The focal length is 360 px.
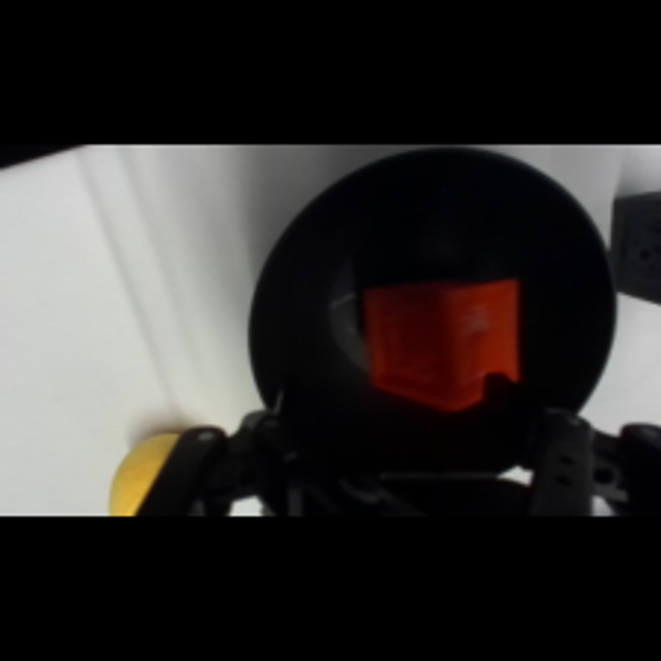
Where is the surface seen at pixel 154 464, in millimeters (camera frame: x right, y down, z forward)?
(-109, 80, 220)

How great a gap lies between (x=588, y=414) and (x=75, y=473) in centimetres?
38.6

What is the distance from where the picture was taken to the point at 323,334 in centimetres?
23.1

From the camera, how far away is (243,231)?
0.217 m

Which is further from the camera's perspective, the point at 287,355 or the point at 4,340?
the point at 4,340

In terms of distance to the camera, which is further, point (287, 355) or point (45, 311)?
point (45, 311)

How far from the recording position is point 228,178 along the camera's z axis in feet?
0.681

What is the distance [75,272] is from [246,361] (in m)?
0.120

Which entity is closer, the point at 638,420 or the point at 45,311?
the point at 45,311

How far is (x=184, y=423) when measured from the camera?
0.851 feet

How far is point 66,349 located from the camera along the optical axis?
0.241 meters

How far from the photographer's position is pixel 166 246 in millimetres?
220

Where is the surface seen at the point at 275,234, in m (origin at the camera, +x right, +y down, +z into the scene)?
(-0.034, -0.062, 0.218)

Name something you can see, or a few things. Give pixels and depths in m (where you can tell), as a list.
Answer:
- black bowl (296, 296): 0.205 m
- red cube (444, 343)

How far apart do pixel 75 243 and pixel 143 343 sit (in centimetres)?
7.3

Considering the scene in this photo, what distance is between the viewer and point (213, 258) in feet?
0.729

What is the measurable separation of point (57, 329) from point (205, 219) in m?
0.126

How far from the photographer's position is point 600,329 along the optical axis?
175 mm
